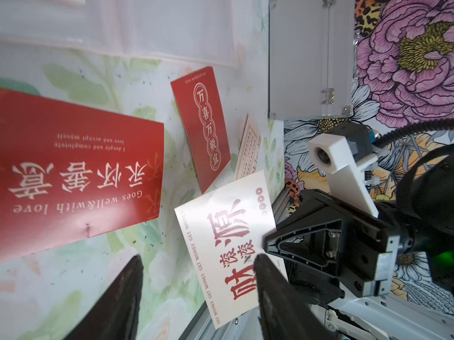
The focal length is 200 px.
[INFO] jaw alignment to the photo album seen at x=169, y=25: Left by 3 cm / up by 10 cm
[INFO] the photo album seen at x=169, y=25 depth along approach from the jaw tips: 18 cm
